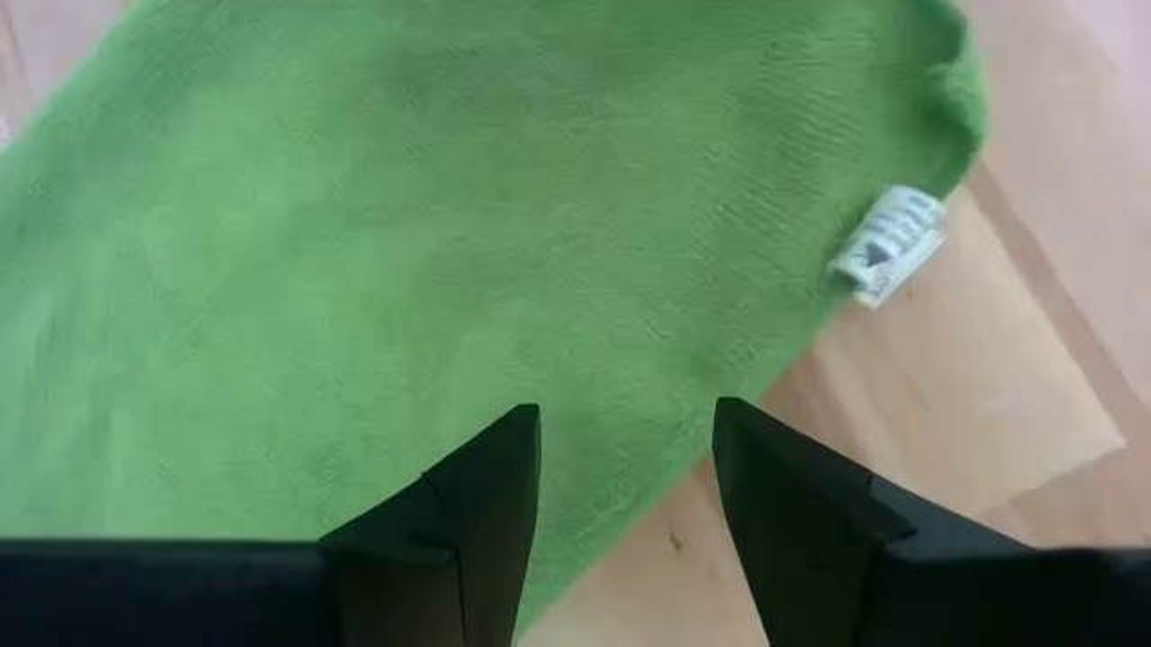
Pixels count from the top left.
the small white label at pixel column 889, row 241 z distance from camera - 124 mm
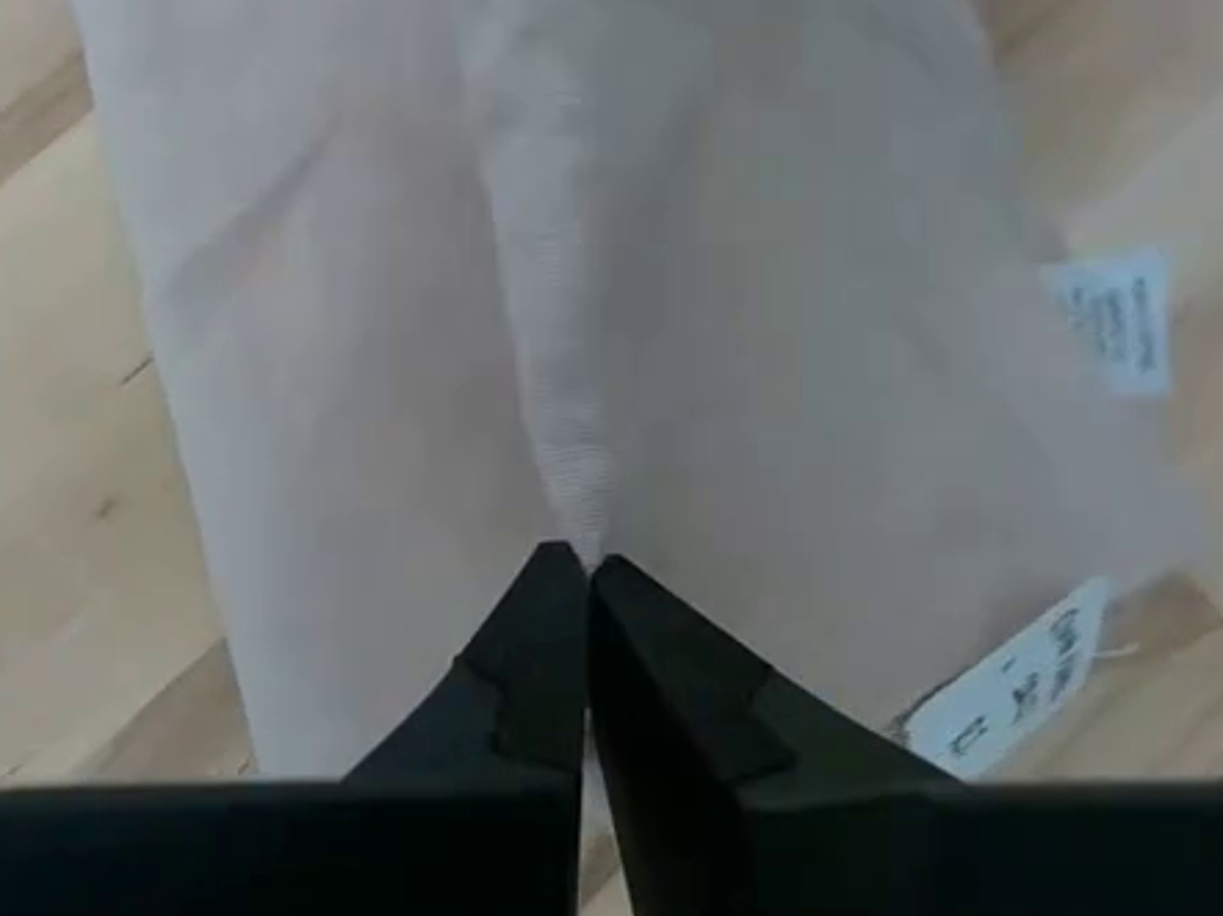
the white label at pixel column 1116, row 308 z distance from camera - 160 mm
